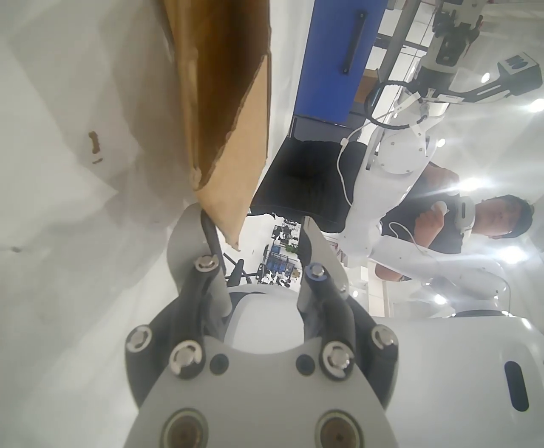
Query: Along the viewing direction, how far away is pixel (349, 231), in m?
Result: about 0.59 m
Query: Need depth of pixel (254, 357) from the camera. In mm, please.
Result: about 60 mm
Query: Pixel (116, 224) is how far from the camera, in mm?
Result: about 94 mm
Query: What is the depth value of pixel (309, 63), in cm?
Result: about 54 cm
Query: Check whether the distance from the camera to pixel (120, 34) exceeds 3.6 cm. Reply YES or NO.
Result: YES
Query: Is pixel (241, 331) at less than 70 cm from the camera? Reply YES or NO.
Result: YES
